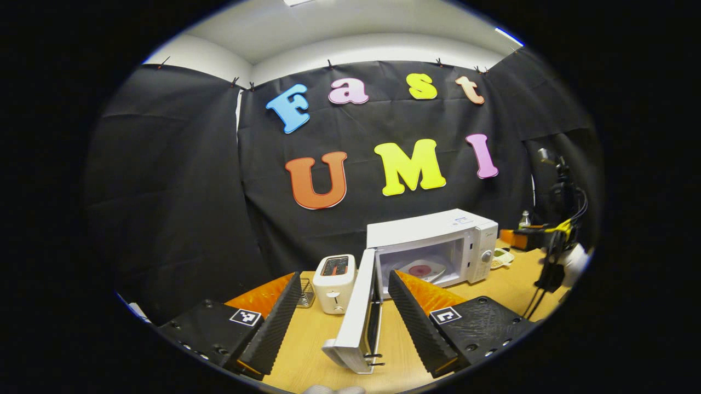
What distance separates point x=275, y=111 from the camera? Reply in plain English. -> 78.2 centimeters from the camera.
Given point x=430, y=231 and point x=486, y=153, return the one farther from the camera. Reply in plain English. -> Probably point x=486, y=153.
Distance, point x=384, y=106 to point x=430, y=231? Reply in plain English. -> Close to 72.3 centimeters.
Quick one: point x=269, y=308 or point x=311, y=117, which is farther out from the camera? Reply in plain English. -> The more distant is point x=311, y=117.
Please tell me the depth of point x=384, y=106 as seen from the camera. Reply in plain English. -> The depth is 77.2 centimeters.
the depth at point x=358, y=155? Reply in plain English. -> 79.3 centimeters.
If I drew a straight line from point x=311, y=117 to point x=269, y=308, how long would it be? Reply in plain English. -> Straight line: 90.7 centimeters.
